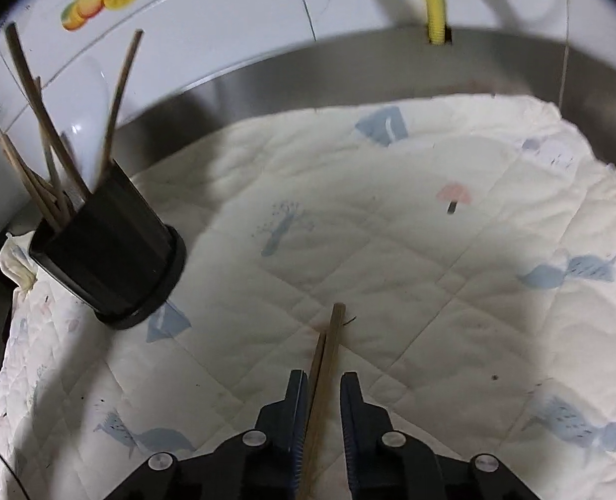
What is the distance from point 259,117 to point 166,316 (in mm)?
207

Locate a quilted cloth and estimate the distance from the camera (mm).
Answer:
(418, 234), 203 mm

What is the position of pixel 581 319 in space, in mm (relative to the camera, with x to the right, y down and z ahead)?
(168, 34, 127)

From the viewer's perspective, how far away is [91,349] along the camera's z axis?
225mm

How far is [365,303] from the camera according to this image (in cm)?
18.1

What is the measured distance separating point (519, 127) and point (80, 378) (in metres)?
0.492

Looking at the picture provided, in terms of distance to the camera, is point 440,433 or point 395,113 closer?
point 440,433

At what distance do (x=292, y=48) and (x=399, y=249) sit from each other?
0.698 ft

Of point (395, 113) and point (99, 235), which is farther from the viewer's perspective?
point (395, 113)

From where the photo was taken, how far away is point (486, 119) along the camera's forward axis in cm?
24.9

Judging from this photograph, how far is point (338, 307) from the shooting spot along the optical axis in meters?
0.183

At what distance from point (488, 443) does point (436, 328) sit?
0.072 metres

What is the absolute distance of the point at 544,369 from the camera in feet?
0.393

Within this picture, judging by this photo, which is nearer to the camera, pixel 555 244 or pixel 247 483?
pixel 247 483

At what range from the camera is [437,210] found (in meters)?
0.211

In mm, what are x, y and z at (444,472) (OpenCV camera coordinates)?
(36, 57, 57)

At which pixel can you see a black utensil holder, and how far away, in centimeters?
(114,252), 19.1 centimeters

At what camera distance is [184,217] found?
0.977ft

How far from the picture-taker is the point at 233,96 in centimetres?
26.9
